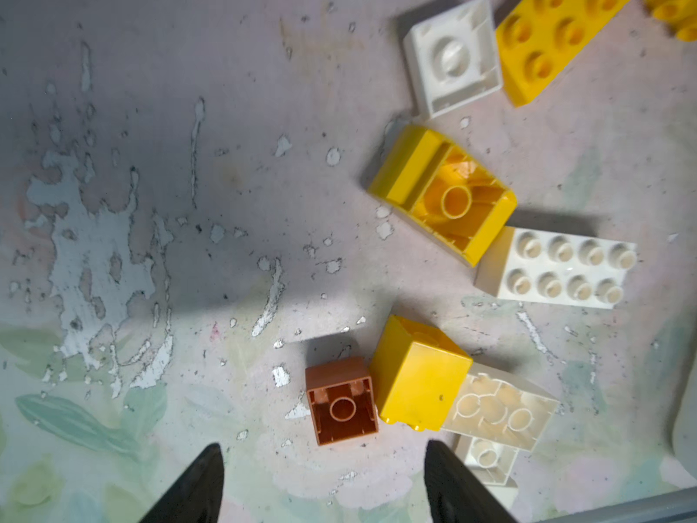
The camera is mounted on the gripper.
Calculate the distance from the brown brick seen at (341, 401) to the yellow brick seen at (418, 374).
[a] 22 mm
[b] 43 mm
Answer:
b
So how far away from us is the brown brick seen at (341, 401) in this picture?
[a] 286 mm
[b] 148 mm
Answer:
b
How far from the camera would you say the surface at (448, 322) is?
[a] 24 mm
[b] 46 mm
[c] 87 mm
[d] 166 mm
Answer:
d
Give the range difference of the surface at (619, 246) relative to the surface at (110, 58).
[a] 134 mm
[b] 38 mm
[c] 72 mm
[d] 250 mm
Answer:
b
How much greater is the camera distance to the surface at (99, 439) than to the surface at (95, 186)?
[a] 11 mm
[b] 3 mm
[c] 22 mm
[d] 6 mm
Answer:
c
